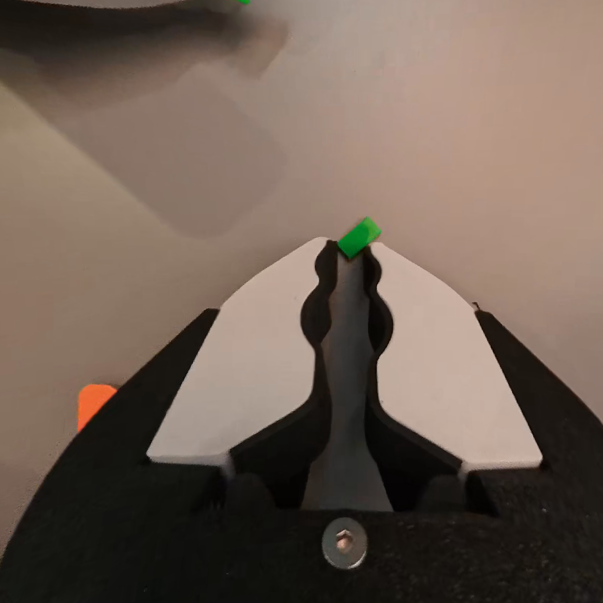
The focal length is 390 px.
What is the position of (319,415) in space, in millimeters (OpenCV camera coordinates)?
(4, 21, 73)

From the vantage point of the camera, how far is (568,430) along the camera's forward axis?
2.51 inches

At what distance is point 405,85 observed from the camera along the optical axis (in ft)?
0.437

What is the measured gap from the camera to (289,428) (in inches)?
2.75

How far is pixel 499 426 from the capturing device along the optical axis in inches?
2.59

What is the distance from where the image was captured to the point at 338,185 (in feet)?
0.464

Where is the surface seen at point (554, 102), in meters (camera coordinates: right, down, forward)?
(0.095, -0.074, 0.128)

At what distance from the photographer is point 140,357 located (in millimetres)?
158

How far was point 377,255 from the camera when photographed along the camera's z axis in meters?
0.113

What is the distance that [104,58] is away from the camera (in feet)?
0.469

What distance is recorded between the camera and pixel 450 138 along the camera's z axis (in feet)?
0.441

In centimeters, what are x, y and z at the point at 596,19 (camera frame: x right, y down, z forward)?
(10.9, -10.4, 12.2)

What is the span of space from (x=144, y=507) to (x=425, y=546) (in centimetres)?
4.0
